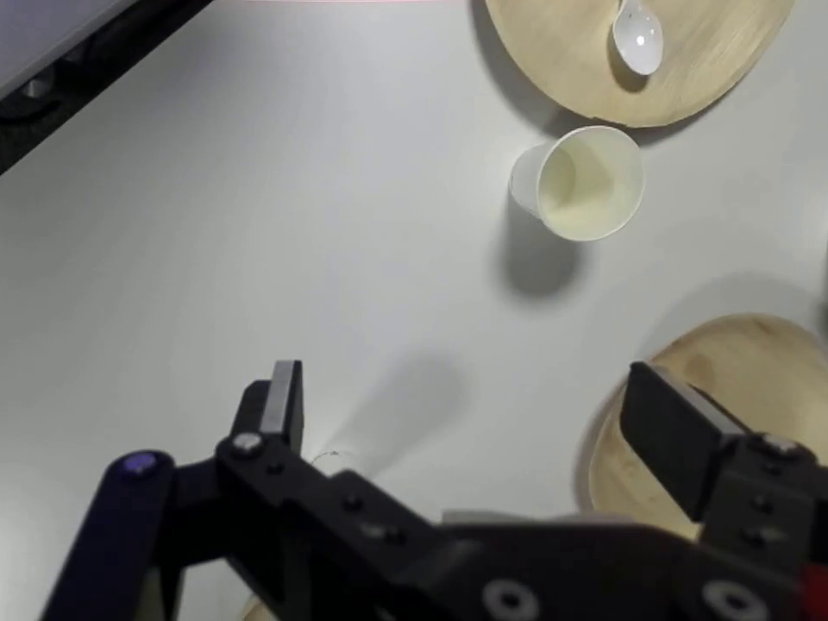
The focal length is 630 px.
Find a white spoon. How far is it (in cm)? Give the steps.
Pixel: (637, 39)
Edges: (612, 38), (662, 38)
Span in the image = 662 - 612 = 50 px
Actual span ≈ 3.9 cm
Distance = focal length · actual span / span in the image = 630 · 3.9 / 50 = 49.1 cm
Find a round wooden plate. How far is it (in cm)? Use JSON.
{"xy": [749, 362], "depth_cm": 57.3}
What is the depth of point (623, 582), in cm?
8.8
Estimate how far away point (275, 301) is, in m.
0.52
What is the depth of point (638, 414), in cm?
16.0
